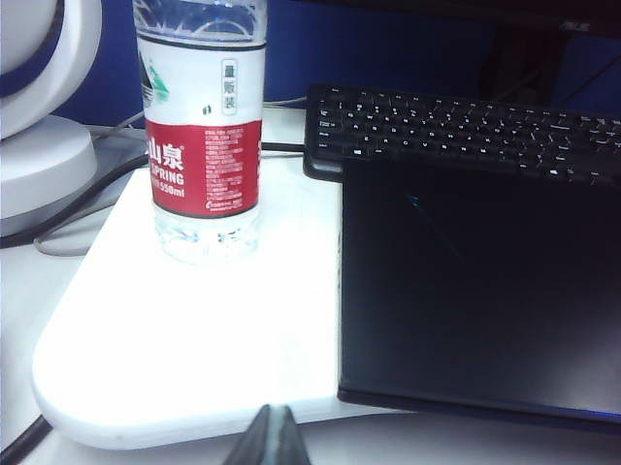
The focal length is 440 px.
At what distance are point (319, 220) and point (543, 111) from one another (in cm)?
31.5

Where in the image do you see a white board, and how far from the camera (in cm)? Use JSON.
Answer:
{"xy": [193, 329], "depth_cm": 21.9}

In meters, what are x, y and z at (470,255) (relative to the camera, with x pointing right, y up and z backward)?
(0.095, -0.014, -0.278)

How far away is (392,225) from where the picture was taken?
0.983 ft

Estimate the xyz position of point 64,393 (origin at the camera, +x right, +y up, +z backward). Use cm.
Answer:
(-10.6, -6.7, -18.4)

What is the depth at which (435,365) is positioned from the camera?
0.20m

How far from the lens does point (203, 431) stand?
0.19 metres

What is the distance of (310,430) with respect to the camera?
0.22m

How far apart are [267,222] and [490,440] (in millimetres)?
187

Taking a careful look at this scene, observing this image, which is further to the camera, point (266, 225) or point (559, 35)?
point (559, 35)

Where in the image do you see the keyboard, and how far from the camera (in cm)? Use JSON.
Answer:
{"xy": [465, 130], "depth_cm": 43.9}

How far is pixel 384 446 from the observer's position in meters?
0.22

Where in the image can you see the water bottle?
(202, 126)

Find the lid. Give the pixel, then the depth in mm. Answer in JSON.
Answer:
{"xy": [479, 280], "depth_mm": 257}

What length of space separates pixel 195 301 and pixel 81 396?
0.07 metres

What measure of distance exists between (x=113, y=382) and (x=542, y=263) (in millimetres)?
252

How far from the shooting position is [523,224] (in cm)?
32.2

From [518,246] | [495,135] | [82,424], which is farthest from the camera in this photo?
[495,135]

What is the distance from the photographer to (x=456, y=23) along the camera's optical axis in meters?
0.52

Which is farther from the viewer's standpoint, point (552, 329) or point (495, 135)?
point (495, 135)

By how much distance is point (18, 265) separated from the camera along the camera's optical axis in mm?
323
